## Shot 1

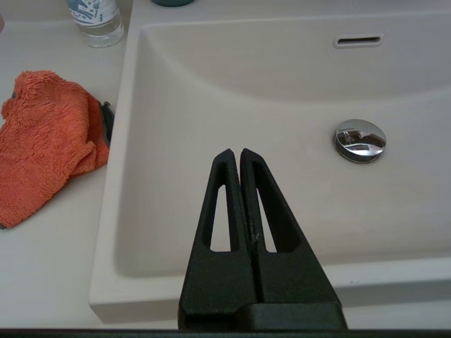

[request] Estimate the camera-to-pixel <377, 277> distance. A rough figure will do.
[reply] approximately 21 centimeters
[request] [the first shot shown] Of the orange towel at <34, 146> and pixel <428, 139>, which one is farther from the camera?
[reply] pixel <428, 139>
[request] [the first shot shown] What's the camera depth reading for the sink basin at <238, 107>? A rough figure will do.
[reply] approximately 46 centimeters
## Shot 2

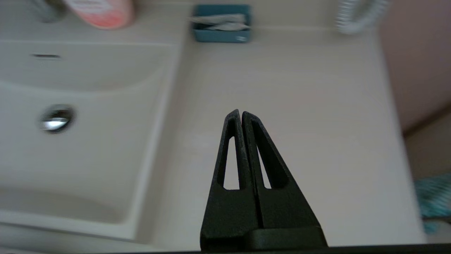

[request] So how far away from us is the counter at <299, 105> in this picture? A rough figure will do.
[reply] approximately 41 centimeters
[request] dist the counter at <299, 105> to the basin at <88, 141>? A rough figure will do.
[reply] approximately 44 centimeters
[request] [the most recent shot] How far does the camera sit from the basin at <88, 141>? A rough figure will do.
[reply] approximately 48 centimeters
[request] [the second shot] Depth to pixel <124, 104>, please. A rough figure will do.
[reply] approximately 50 centimeters
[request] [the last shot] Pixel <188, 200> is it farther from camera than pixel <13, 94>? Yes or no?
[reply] no
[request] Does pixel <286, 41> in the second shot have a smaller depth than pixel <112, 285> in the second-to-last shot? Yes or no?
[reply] no
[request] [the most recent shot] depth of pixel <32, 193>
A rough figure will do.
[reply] approximately 44 centimeters
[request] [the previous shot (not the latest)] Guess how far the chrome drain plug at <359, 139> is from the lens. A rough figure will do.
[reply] approximately 43 centimeters
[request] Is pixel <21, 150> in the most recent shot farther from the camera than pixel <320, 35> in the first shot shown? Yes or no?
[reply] yes
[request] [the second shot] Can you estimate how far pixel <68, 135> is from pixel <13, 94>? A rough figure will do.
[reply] approximately 22 centimeters
